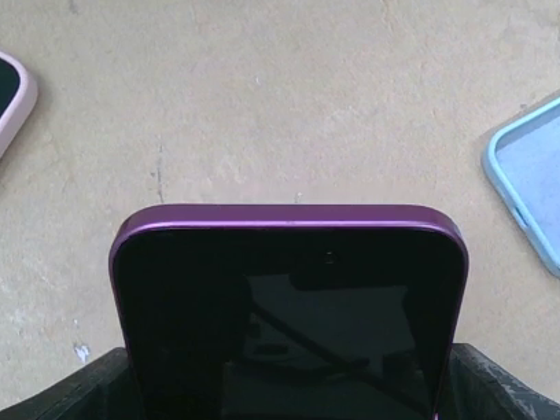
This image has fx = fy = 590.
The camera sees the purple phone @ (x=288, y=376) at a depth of 5.1 inches.
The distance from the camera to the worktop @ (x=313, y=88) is 10.8 inches.
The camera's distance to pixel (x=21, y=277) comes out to 9.6 inches.
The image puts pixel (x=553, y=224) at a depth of 10.0 inches.
